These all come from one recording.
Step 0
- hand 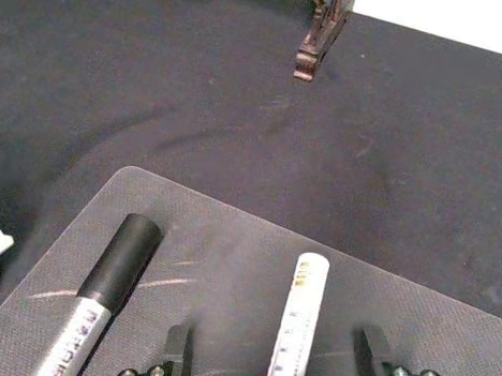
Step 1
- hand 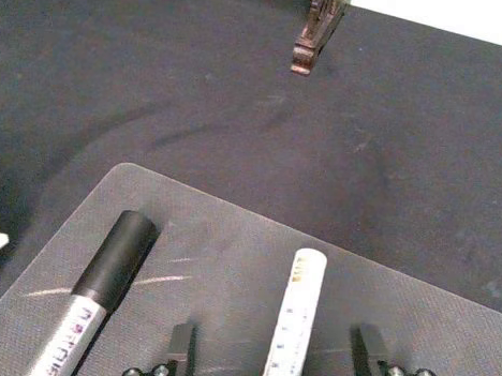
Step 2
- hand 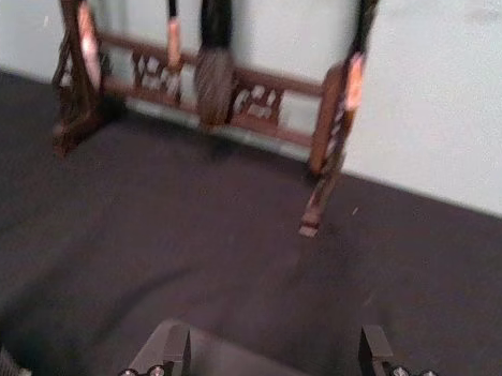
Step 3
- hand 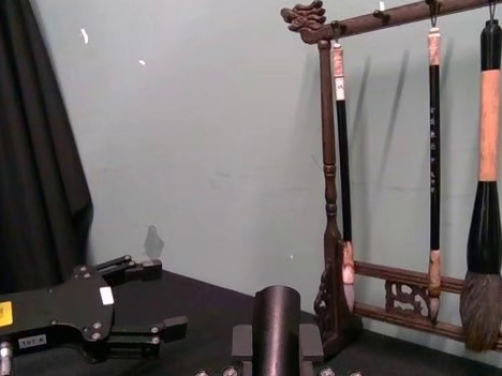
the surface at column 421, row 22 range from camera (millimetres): 397
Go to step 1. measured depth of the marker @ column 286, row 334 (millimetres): 172
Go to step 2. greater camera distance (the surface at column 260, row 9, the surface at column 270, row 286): surface at column 260, row 9
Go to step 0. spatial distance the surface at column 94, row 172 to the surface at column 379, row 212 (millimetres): 161
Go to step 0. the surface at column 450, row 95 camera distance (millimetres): 287
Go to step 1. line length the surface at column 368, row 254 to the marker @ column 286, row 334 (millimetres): 64
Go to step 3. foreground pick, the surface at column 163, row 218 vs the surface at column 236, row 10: surface at column 236, row 10
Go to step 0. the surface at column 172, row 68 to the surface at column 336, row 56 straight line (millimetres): 118
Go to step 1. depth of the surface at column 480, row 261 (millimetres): 207
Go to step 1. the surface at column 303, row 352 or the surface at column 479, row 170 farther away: surface at column 479, row 170
